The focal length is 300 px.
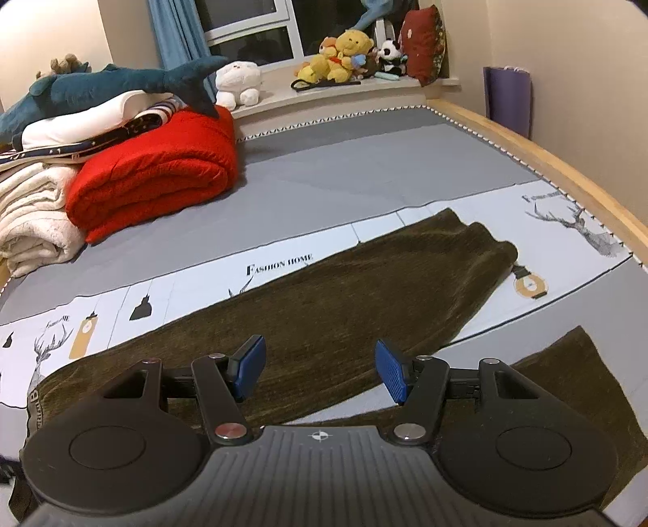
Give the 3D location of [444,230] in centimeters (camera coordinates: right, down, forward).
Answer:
(22.5, -7.7, 51.3)

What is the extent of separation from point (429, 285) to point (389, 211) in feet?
0.73

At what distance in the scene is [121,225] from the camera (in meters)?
0.80

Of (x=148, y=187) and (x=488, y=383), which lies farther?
(x=148, y=187)

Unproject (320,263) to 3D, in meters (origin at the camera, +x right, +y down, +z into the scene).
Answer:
(0.000, -0.016, 0.516)

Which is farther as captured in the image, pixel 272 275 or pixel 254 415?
pixel 272 275

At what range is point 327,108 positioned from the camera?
1.16 metres

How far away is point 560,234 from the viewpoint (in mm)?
451

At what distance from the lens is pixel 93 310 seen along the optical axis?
1.811 ft

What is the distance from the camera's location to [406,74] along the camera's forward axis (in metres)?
1.18

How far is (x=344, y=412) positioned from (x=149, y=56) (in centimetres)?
189.6

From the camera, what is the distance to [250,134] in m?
1.20

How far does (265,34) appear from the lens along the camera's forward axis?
153.6 centimetres

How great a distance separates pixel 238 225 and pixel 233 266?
14.9 centimetres

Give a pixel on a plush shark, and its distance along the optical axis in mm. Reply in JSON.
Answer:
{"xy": [101, 89], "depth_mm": 667}

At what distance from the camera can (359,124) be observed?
3.543 feet

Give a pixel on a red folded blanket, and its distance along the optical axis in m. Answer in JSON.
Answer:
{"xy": [158, 174], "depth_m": 0.702}

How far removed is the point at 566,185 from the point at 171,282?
0.93 metres

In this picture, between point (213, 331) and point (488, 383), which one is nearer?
point (488, 383)
